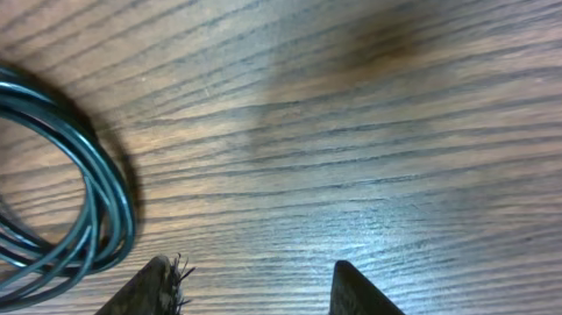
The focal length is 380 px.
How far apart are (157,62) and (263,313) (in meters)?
0.124

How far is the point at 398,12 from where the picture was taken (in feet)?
0.400

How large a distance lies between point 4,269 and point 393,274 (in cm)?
20.6

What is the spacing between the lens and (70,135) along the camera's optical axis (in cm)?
14.9

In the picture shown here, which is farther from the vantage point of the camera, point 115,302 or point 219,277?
point 219,277

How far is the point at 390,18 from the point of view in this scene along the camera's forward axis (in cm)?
12.3

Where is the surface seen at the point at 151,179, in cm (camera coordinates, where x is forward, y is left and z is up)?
(16.3, 5.7, -1.0)

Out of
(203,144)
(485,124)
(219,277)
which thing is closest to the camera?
(485,124)

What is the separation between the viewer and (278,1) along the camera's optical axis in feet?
0.414

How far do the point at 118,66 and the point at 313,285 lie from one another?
4.90 inches

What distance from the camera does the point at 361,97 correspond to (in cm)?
13.5

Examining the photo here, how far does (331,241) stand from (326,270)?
0.015 metres

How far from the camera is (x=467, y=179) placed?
141 mm

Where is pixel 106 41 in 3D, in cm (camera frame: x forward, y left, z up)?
(14.2, 6.8, 4.5)

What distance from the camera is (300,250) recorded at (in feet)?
0.541

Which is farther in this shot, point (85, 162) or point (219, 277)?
point (219, 277)

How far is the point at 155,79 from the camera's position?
0.475 feet

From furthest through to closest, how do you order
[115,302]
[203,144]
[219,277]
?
1. [219,277]
2. [203,144]
3. [115,302]

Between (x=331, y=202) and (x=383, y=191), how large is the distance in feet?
0.068

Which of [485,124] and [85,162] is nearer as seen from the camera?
[485,124]

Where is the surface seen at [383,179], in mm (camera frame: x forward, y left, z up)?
(146, -38, -8)

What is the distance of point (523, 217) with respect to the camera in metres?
0.143

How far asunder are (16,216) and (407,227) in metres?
0.188
